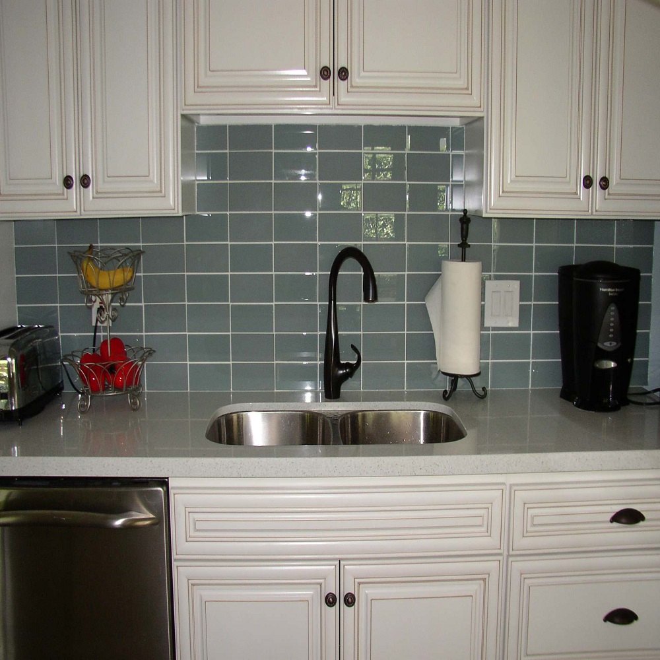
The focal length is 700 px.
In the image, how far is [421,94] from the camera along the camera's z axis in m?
1.82

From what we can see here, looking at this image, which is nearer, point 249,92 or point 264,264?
point 249,92

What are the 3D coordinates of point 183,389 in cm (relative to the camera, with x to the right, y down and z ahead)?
(-46, 19, 219)

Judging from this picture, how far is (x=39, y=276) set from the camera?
7.07 ft

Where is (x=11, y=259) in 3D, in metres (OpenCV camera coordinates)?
(-0.97, -0.22, 2.13)

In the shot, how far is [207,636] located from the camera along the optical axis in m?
1.64

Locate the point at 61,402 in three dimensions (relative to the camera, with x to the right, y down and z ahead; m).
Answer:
(-0.79, 0.22, 2.06)

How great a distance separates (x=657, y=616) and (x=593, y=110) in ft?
4.26

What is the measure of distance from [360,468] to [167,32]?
47.6 inches

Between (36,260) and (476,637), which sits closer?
(476,637)

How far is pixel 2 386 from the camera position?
1770 millimetres

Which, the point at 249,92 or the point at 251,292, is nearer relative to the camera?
the point at 249,92

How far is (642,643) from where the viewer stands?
67.9 inches

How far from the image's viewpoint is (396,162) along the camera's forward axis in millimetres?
2123

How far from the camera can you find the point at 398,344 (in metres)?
2.19

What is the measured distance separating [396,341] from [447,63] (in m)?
0.83

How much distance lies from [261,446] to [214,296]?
0.65 meters

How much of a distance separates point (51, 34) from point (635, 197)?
1604mm

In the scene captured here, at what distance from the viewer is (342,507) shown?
162 centimetres

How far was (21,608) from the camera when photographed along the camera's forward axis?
1610mm
